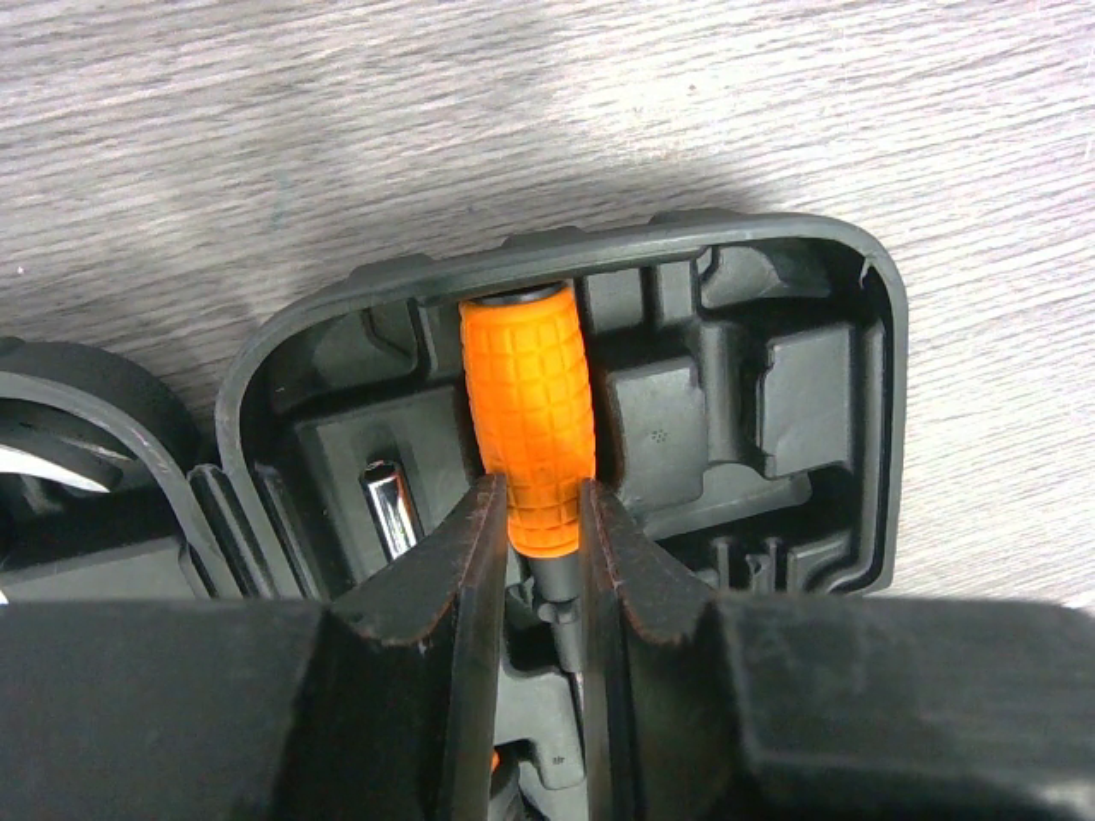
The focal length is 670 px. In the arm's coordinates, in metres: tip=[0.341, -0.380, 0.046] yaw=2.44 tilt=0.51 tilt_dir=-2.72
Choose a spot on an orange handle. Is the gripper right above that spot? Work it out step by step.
Orange handle: pixel (526, 366)
Where the gripper would land: (538, 489)
Offset right in the picture ~ -0.004 m
Offset up in the picture ~ 0.031 m
Picture right, in the arm's axes = (cos(yaw), sin(yaw)) = (cos(2.44), sin(2.44)) = (-0.764, 0.645)
Picture up, in the arm's axes = (-sin(yaw), cos(yaw)) = (-0.645, -0.764)
Move = offset right * picture right + offset up * picture up = -0.004 * (-0.764, 0.645) + 0.031 * (-0.645, -0.764) = (-0.017, -0.026) m
New position = tip + move = (0.341, -0.380) + (-0.017, -0.026) = (0.324, -0.406) m
Length of the move = sqrt((-0.017)**2 + (-0.026)**2) = 0.031 m
Lined up (within 0.02 m)? 0.031 >= 0.02, so no
